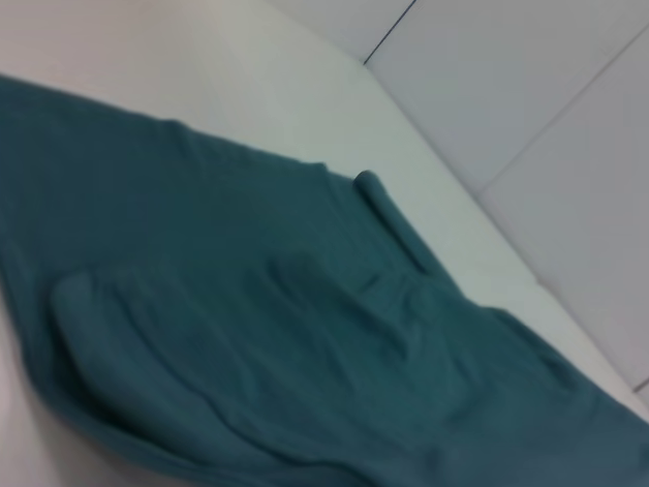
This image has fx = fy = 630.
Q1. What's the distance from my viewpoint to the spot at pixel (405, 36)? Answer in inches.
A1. 48 in

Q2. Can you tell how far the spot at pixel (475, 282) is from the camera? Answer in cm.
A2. 74 cm

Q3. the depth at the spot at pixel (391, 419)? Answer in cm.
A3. 39 cm

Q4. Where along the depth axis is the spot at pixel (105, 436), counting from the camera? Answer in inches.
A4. 10 in

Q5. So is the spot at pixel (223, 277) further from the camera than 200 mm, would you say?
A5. Yes

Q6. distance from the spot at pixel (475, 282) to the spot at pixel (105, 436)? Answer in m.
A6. 0.55 m

